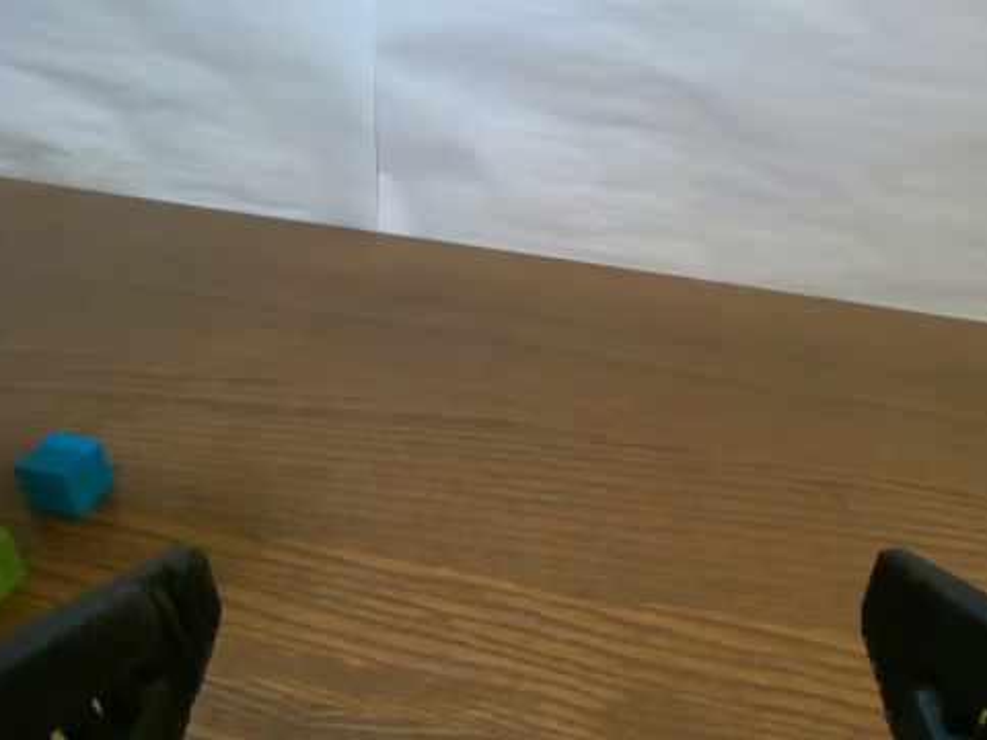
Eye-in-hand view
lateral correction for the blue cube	left
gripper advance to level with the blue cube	17.5 cm
